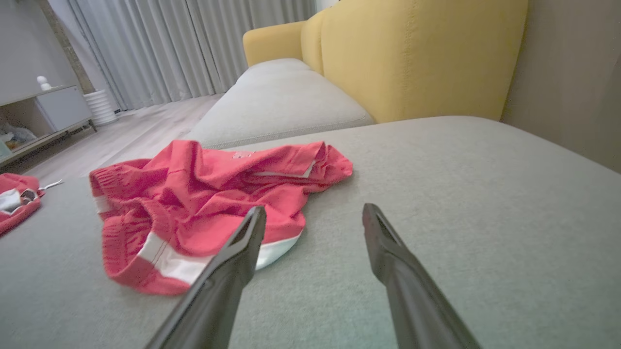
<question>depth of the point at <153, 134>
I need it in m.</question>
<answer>2.090</answer>
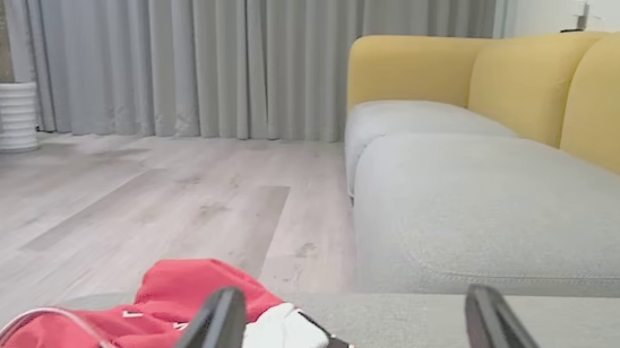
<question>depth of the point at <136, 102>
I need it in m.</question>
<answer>3.881</answer>
